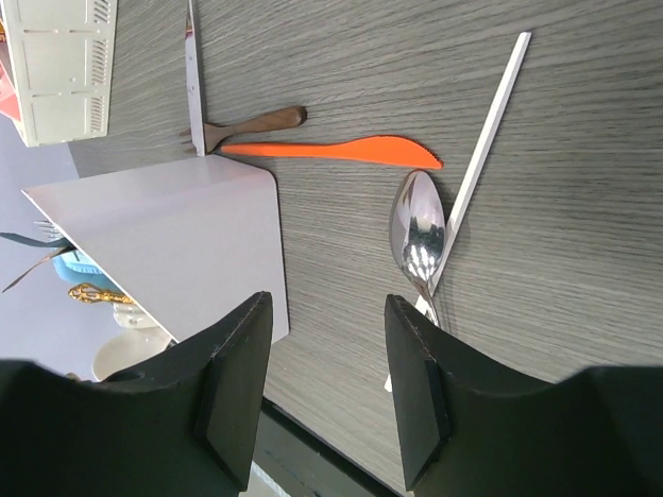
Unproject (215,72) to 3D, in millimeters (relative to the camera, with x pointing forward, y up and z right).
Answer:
(302, 128, -85)

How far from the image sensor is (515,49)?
15.0 cm

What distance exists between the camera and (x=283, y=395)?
0.40 m

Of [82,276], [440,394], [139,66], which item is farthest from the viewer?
[82,276]

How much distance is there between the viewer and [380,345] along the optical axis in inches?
10.52

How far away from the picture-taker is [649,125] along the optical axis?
5.13 inches

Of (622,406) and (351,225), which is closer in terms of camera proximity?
(622,406)

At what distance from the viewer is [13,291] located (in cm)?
70.0

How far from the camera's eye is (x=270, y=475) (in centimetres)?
49.5

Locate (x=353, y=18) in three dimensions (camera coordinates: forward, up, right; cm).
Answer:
(19.9, 11.1, 1.1)

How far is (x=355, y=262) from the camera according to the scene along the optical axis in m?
0.26

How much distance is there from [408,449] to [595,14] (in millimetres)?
144

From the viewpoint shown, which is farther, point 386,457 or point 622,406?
point 386,457

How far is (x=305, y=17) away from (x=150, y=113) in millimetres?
251

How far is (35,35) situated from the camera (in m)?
0.37

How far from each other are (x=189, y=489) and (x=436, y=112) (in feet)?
0.55

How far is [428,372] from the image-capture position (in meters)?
0.08

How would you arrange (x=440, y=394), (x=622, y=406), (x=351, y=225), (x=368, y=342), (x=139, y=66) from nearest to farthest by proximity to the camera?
(x=622, y=406)
(x=440, y=394)
(x=351, y=225)
(x=368, y=342)
(x=139, y=66)

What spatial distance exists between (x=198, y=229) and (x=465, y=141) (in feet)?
0.54

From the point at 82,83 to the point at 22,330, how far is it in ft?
1.66

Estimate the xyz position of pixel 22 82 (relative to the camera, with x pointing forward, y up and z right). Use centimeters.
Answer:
(40.0, 16.1, -29.8)

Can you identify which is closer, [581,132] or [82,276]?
[581,132]

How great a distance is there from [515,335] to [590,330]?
0.107 ft
